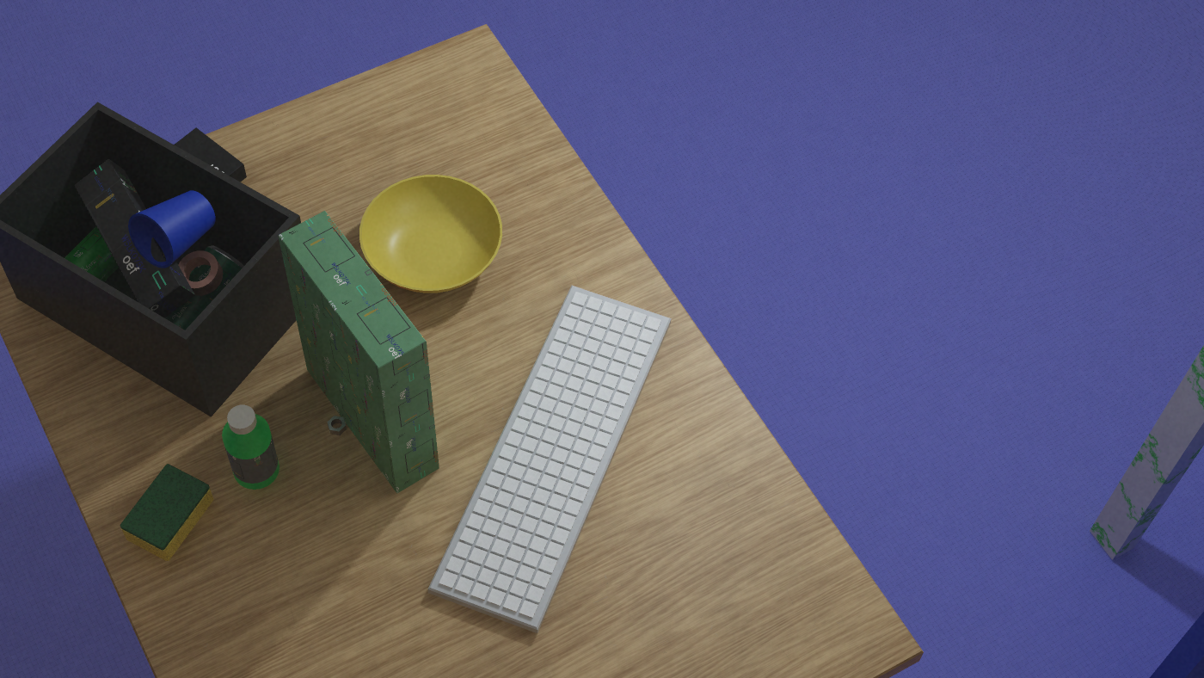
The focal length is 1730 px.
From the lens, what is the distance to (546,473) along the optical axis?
1.978 meters

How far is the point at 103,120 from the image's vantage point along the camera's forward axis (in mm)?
2054

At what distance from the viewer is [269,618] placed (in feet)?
6.196

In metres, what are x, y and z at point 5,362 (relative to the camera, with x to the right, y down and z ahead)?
(-1.071, 0.042, 3.105)

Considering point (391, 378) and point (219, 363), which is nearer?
point (391, 378)

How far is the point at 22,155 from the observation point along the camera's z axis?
3354 millimetres

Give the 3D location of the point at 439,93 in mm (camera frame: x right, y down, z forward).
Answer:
(-216, -325, 2291)

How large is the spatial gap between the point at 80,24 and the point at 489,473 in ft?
6.522

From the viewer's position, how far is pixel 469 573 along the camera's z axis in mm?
1906

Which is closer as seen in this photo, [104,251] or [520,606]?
[520,606]

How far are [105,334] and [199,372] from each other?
0.497 ft

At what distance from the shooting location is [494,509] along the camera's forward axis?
1.948 meters

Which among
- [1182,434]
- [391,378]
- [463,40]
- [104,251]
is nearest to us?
[391,378]

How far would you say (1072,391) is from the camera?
10.314 feet

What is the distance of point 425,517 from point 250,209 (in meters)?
0.412

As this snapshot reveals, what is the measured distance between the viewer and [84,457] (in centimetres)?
198.6

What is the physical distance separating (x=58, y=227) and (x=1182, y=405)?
5.321ft
